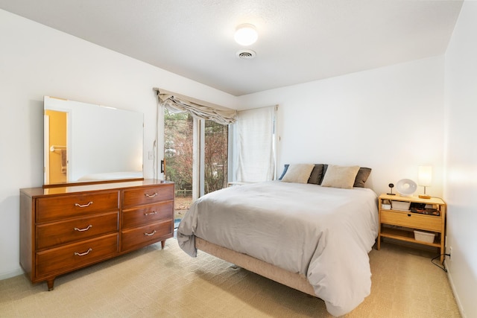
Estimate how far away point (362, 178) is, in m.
3.04
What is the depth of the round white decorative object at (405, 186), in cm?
276.2
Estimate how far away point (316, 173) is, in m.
3.35
